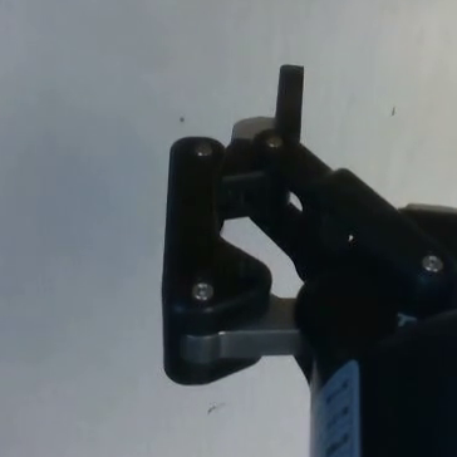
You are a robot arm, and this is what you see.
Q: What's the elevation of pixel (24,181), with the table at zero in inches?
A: 0.0 inches
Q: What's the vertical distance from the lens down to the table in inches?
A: 15.5 inches
